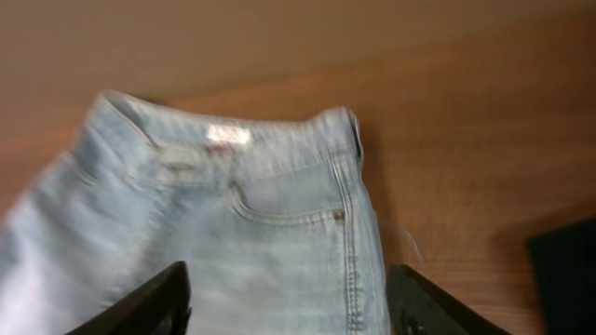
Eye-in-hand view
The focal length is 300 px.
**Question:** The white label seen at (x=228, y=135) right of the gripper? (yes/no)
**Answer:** no

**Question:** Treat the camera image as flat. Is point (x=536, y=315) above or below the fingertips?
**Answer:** below

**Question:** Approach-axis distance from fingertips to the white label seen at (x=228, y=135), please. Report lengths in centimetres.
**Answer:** approximately 25.5 centimetres

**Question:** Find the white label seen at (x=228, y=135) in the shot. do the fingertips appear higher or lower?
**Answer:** lower

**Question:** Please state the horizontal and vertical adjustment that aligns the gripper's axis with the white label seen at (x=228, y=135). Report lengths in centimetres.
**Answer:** left: 7.7 centimetres, down: 3.9 centimetres

